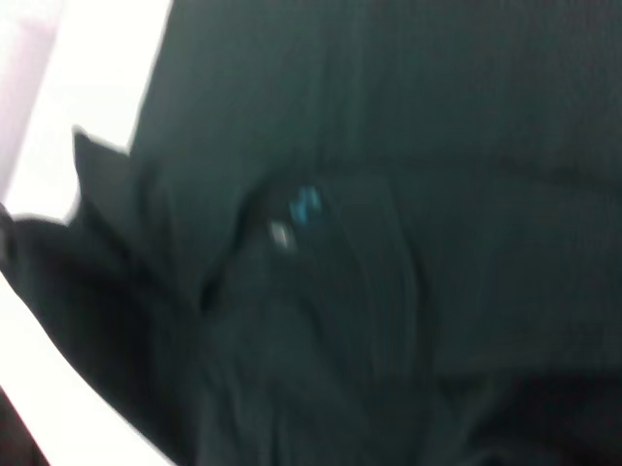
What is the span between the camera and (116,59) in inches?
24.93

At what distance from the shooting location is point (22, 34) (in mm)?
830

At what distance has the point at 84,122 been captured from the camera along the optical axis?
0.652m

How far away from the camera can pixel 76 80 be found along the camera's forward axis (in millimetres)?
704

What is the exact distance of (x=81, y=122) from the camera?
2.162ft

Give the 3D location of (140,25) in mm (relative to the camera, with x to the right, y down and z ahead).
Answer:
(-180, -214, 608)

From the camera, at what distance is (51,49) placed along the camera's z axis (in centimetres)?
85.6

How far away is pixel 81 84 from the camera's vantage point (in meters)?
0.686

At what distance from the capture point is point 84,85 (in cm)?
68.1

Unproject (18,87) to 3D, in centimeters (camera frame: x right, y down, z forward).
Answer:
(-42.5, -20.9, 84.8)

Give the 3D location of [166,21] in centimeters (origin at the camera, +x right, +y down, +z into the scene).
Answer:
(-14.0, -19.8, 55.3)

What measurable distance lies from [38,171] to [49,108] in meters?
0.089

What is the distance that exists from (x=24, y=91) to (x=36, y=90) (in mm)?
15

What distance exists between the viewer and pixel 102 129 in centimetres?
61.1
